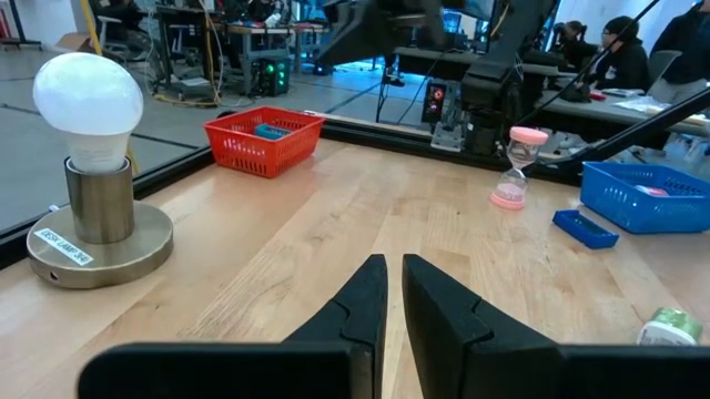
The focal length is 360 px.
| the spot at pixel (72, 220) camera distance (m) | 0.283 |
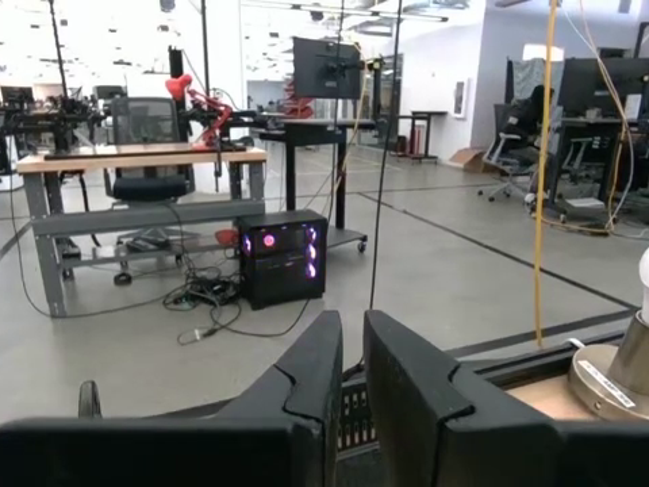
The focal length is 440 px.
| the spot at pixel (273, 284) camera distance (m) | 2.439 |
